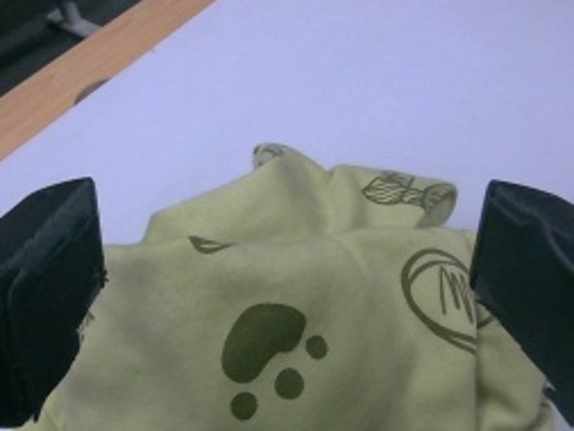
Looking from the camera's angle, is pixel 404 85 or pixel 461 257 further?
pixel 404 85

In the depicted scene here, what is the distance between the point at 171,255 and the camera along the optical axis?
0.132m

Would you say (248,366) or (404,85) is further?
(404,85)

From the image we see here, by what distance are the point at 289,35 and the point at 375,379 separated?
0.304 meters

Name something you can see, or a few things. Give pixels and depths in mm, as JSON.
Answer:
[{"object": "cloth", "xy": [307, 375], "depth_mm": 128}]

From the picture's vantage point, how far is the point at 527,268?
0.295ft

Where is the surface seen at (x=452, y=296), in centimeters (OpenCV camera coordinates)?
(5.1, 2.5, 15.6)

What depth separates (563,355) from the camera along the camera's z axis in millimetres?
82

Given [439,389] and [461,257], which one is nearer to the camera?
[439,389]

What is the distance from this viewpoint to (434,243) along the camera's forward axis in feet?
0.541

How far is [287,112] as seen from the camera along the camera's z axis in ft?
1.062

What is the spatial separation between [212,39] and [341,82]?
118mm

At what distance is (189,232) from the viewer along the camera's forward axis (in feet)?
0.514

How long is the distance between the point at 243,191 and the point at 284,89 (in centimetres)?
18.6

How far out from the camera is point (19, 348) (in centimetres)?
7.0

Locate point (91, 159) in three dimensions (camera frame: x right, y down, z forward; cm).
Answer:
(-12.7, -3.6, 31.3)

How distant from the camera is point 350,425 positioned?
0.127 m

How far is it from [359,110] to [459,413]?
212 mm
